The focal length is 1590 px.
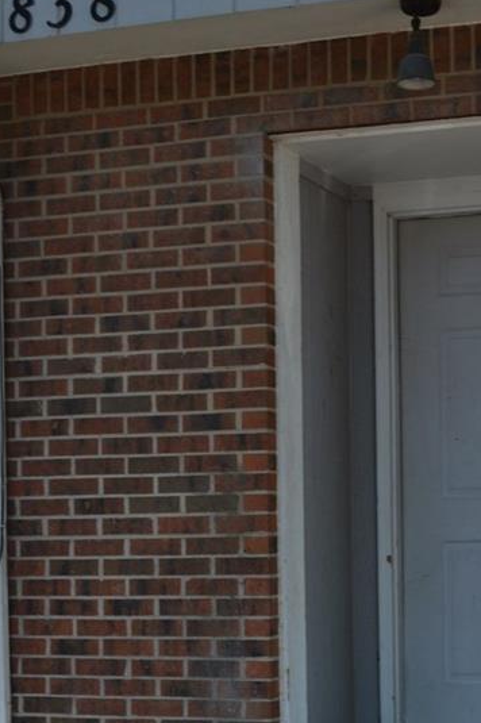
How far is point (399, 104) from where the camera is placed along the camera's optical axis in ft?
20.3

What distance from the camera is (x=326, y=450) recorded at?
6.79m

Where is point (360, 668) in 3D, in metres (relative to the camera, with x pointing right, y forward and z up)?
(0.53, 7.01, -1.37)

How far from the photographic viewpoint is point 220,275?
250 inches

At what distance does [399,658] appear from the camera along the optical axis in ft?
22.7

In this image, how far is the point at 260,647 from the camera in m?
6.14

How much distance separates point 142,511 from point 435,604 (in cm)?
147

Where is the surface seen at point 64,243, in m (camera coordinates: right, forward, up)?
(-0.72, 6.65, 0.48)

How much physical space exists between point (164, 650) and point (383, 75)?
2403 mm

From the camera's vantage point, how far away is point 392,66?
6210 mm

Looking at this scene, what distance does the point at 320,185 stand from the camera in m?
6.87

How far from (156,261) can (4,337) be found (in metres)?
0.74

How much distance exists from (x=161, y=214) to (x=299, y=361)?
2.64 feet

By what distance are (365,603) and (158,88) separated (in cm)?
238

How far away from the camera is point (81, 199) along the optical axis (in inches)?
261

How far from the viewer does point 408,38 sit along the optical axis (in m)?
6.20

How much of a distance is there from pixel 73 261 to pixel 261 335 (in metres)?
0.89

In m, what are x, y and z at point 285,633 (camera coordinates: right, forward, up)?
(0.18, 6.24, -1.07)
